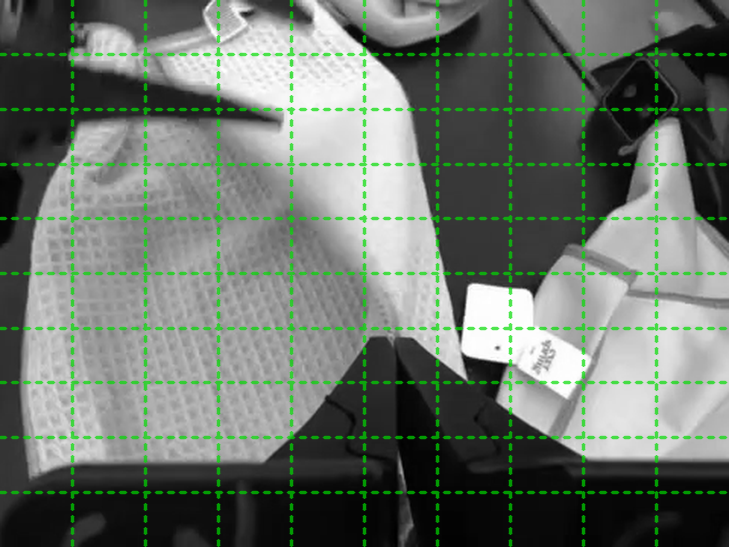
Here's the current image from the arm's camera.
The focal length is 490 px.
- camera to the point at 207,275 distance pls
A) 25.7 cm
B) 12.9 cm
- A)
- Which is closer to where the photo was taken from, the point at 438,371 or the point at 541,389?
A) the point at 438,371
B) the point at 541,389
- A)
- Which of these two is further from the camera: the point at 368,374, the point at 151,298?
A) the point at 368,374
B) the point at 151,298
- B)
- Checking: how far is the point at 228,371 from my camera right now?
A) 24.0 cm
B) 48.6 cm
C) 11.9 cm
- A)
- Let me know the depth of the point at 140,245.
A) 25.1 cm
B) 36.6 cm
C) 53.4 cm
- A)
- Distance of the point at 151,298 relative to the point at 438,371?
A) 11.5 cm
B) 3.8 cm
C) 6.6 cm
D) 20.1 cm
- D)
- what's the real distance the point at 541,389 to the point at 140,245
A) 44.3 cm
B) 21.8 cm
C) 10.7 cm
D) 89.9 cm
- B)
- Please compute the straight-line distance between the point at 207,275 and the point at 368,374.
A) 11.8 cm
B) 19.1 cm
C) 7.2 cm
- B)
